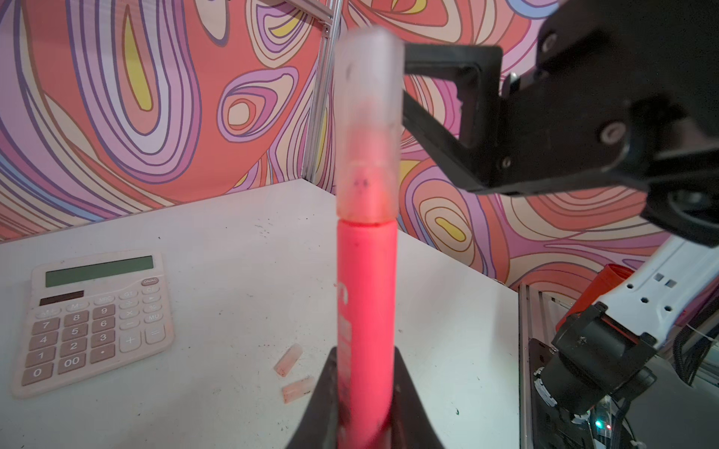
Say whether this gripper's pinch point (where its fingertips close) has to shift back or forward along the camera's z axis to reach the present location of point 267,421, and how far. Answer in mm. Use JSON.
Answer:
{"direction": "forward", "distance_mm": 169}

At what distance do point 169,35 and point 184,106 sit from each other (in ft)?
0.373

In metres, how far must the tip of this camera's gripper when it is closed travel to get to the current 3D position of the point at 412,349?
0.331

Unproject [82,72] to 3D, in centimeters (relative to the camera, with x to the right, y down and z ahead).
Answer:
(-43.6, -21.6, 39.1)

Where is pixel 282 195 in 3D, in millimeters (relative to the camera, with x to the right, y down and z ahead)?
(-223, -66, 708)

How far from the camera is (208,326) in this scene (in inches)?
13.12

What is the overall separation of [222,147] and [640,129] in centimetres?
70.9

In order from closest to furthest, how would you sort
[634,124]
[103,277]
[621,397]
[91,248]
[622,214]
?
[634,124] → [621,397] → [103,277] → [91,248] → [622,214]

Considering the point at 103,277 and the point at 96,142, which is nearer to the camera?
the point at 103,277

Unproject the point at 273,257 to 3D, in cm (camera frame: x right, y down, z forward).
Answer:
(-16.9, 6.6, 48.1)

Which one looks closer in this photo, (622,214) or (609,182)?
(609,182)

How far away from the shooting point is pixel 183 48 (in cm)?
48.5

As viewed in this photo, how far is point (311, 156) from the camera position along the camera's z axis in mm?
887

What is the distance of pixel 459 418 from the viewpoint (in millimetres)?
318

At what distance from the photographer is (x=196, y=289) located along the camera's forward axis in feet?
1.234

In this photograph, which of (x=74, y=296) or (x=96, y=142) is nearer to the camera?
(x=74, y=296)

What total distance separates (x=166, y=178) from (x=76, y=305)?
32.2 centimetres

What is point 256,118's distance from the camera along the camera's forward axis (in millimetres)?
670

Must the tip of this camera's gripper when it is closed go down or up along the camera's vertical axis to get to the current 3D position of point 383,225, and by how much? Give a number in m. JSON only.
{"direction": "up", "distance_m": 0.050}

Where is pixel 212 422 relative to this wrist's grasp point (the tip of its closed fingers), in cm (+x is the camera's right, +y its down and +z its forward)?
(-14.9, 13.8, 15.6)

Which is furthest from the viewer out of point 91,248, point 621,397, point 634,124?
point 91,248

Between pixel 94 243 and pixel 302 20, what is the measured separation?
25.67 inches

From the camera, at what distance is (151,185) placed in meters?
0.522

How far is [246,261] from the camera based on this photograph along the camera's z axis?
0.454m

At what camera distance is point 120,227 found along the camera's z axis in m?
0.442

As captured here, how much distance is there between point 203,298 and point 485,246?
0.637m

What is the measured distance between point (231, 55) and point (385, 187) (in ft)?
2.227
